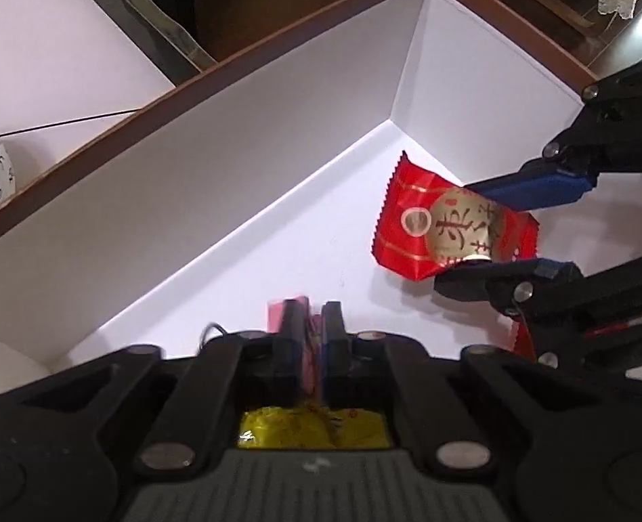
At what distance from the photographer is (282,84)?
0.19m

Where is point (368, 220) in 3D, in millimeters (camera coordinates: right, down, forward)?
(25, -22, 268)

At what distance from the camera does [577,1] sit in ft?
4.69

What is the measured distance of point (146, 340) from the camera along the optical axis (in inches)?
9.10

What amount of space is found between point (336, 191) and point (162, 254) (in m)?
0.10

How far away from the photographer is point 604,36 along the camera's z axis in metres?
1.48

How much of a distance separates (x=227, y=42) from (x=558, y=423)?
1.39 meters

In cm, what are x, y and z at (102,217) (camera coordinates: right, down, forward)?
(-7.6, -1.4, 16.5)

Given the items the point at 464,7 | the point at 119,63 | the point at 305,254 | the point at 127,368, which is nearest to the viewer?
the point at 127,368

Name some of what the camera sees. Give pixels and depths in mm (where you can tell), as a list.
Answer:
- yellow snack packet [313, 429]: 207 mm
- small pink packet [277, 315]
- red date-candy packet [450, 225]: 183 mm

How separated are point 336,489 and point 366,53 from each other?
19.8cm

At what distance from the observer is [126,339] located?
230mm

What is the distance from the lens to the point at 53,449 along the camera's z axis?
5.9 cm

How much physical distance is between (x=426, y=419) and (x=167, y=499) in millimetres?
39

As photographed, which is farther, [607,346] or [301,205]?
[301,205]

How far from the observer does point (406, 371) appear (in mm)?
92

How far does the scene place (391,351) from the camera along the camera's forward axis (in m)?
0.10
